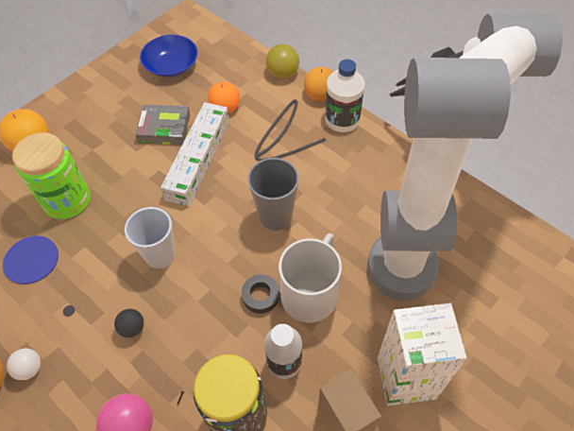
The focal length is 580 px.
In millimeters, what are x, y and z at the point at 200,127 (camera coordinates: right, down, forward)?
(-155, -159, 1052)

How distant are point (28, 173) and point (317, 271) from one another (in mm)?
467

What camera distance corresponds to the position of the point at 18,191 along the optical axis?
1.034 m

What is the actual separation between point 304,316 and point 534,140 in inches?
54.97

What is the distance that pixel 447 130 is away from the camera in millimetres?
591

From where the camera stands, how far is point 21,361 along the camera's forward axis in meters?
0.828

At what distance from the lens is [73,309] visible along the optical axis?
35.89 inches

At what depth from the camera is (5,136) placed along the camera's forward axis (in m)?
1.024

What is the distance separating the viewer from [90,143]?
108.9 centimetres

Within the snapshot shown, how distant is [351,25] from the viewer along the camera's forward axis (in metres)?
2.255

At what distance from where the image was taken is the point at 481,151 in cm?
191.5

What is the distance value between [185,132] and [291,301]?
41.4 centimetres

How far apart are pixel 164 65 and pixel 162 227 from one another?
0.414m

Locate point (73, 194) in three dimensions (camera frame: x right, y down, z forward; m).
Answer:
(-0.348, -0.035, 0.961)

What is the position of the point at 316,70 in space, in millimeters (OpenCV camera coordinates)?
(57, -274, 1095)

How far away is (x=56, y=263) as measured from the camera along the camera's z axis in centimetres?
95.5
